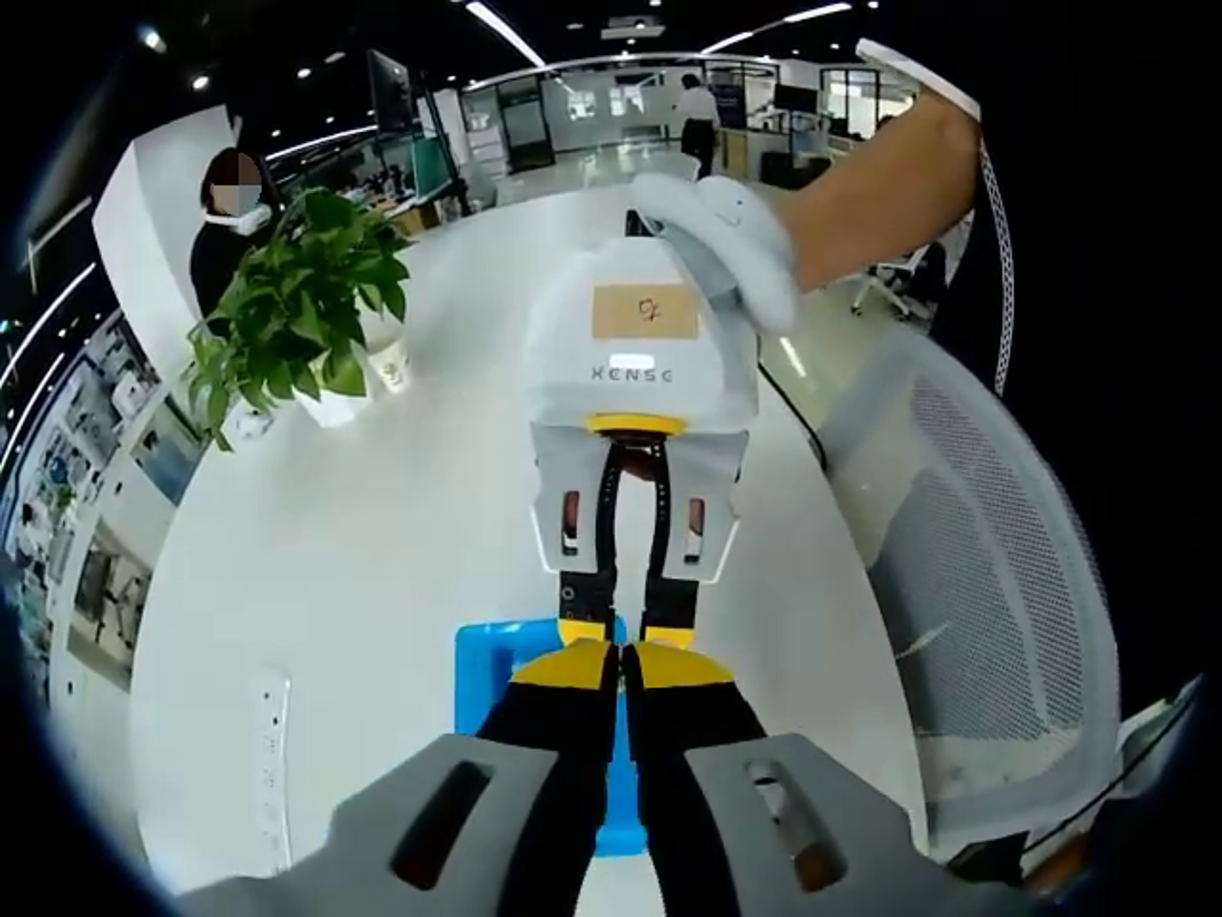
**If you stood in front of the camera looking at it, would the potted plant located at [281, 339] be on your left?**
no

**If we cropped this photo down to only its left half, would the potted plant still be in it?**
yes

